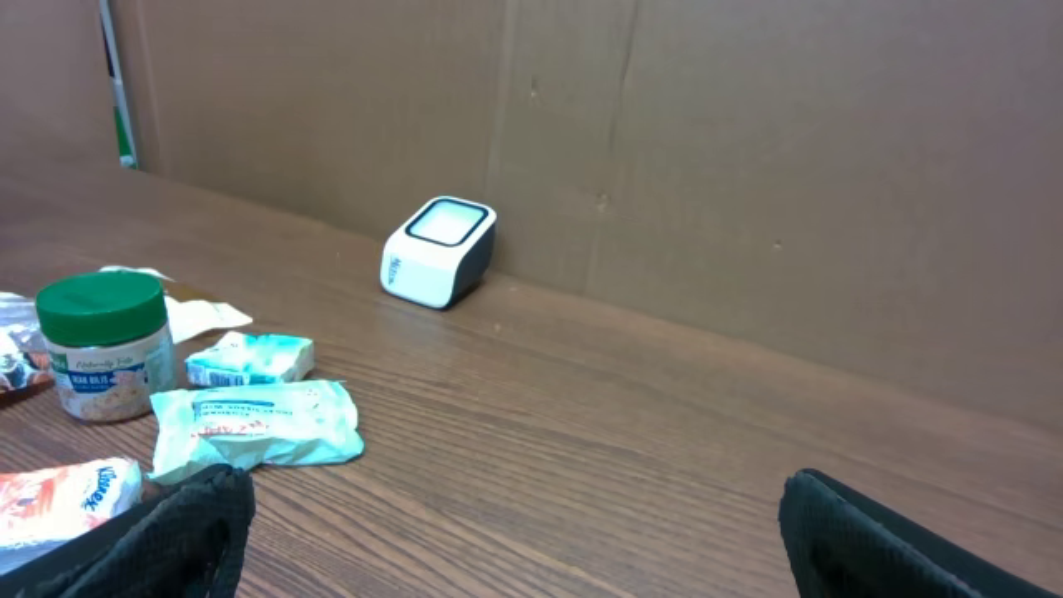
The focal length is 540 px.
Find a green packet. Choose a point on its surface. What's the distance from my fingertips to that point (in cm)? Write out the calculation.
Where the fingertips would meet: at (525, 494), depth: about 9.5 cm
Green packet: at (278, 424), depth: about 34.0 cm
Forward = object depth - fingertip depth = 34.0 - 9.5 = 24.5 cm
Right of the fingertips: about -15.7 cm
Down from the fingertips: about 4.6 cm
Distance = sqrt(forward^2 + right^2 + down^2) = sqrt(24.5^2 + (-15.7)^2 + 4.6^2) = 29.5 cm
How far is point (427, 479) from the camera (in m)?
0.35
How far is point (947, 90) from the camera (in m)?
0.45
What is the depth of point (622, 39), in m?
0.55
